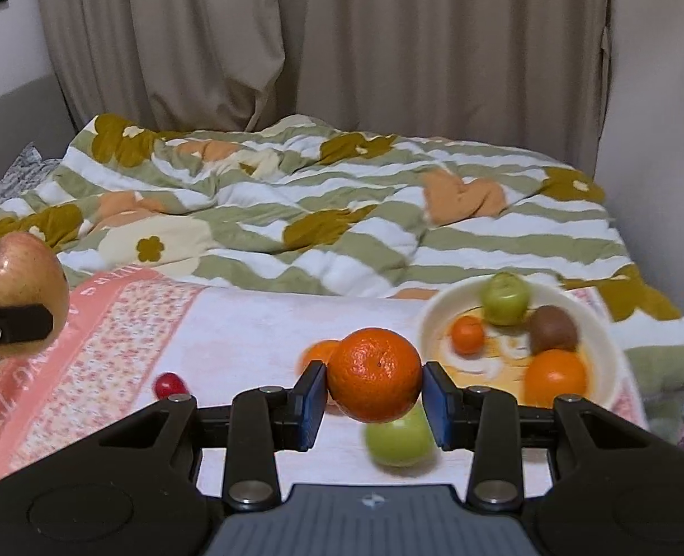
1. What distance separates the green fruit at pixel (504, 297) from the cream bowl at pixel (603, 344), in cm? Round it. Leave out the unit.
11
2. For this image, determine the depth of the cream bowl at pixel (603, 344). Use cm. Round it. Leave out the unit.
34
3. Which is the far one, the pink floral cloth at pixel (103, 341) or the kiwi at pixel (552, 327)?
pink floral cloth
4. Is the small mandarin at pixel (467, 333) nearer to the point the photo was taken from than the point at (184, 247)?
Yep.
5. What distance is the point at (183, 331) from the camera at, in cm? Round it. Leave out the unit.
43
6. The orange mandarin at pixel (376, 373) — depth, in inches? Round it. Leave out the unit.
5
